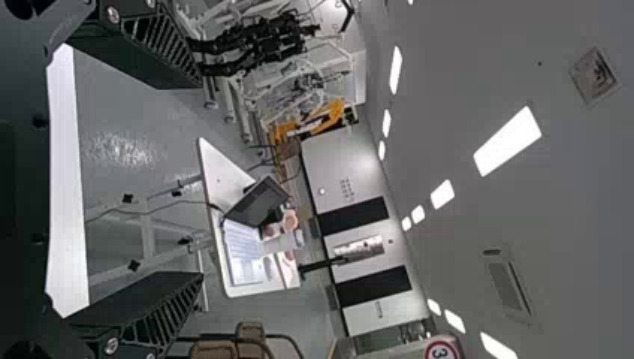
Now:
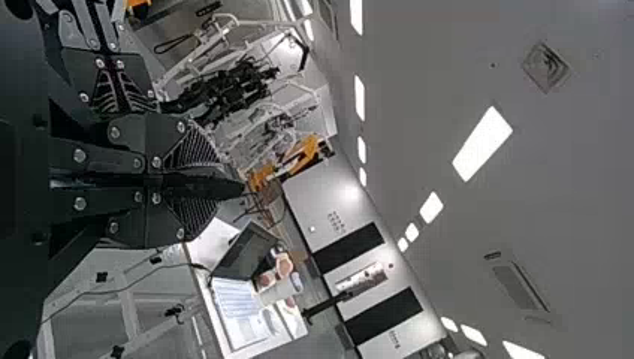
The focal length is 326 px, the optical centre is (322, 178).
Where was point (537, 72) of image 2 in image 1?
[583, 80]
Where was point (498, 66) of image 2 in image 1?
[544, 66]
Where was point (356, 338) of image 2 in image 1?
[343, 301]
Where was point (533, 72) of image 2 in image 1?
[579, 79]
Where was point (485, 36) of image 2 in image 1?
[539, 31]
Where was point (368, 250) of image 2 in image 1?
[372, 222]
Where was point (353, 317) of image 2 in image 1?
[344, 282]
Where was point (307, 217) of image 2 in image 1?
[319, 179]
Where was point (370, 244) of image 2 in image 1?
[374, 217]
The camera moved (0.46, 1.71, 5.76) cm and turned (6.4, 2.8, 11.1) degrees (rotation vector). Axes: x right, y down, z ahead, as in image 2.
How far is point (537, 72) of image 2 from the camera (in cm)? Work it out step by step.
In image 1: (583, 80)
Lens distortion: small
Without the rotation = (583, 80) rotated by (-6.4, -2.8, -11.1) degrees = (531, 78)
Shift in x = 531 − 537 = -6 px, too small to triangulate
Depth by eye ≈ 209.1 cm
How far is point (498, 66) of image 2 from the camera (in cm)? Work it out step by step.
In image 1: (544, 66)
Lens distortion: small
Without the rotation = (544, 66) rotated by (-6.4, -2.8, -11.1) degrees = (494, 72)
Shift in y = 72 − 66 = 6 px, too small to triangulate
Depth by eye ≈ 240.5 cm
